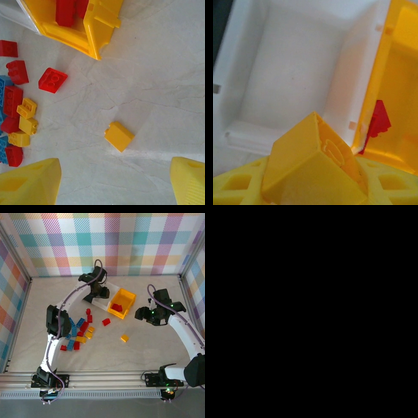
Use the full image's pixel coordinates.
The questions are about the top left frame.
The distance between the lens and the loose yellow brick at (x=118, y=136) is 262 millimetres.
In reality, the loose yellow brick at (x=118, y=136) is 41 millimetres wide.
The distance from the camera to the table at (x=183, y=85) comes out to 222 millimetres.
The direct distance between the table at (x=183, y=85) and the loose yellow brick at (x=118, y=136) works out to 119 millimetres.
